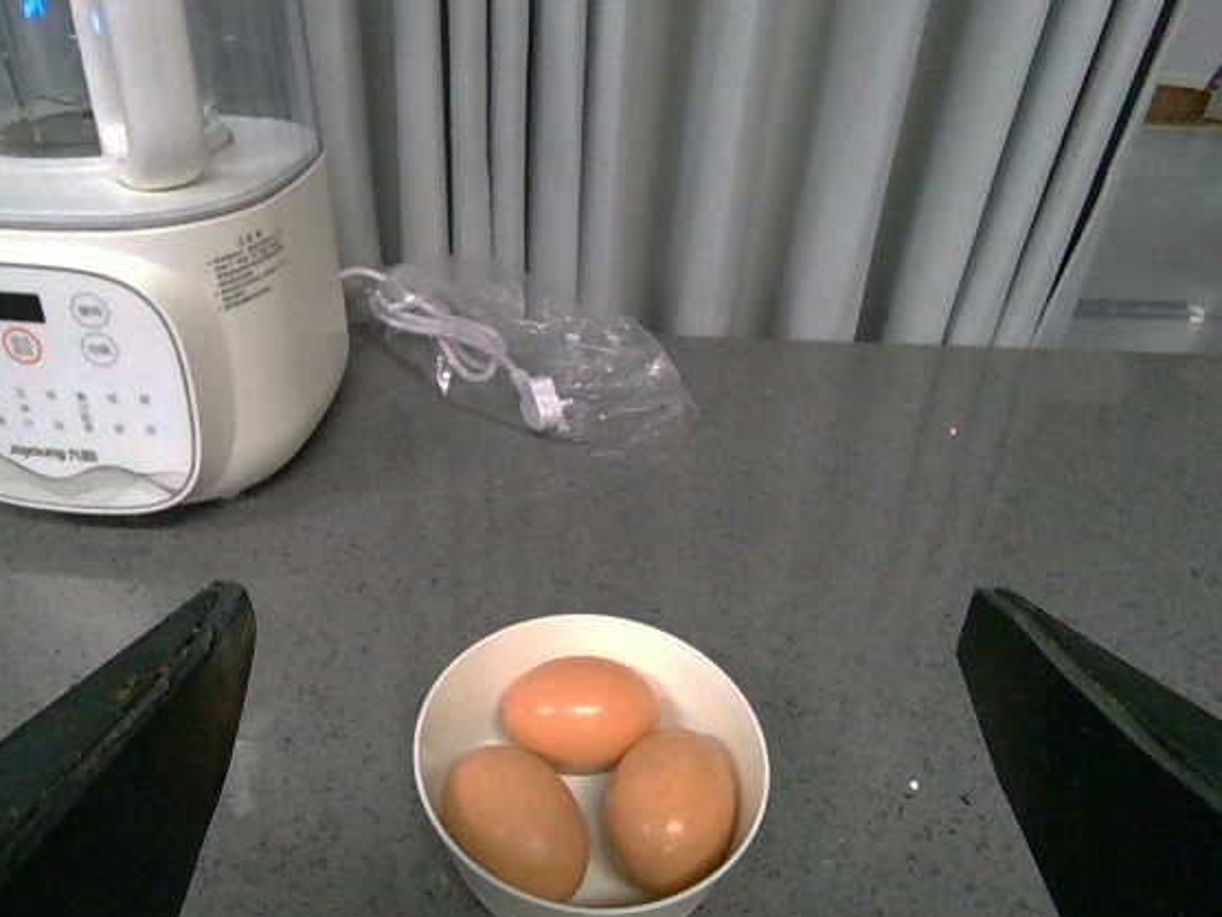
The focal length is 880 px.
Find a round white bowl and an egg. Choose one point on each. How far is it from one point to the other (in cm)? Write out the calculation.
Round white bowl: at (437, 720), depth ~ 30.3 cm
Egg: at (580, 711), depth ~ 30.7 cm
Difference in the image plane ~ 5.0 cm
Depth difference = 30.7 - 30.3 = 0.4 cm
Total distance = sqrt(difference in the image plane**2 + depth difference**2) = sqrt(5.0**2 + 0.4**2) = 5.0 cm
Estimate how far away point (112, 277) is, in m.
0.363
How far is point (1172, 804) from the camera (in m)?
0.070
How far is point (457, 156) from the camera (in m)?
0.613
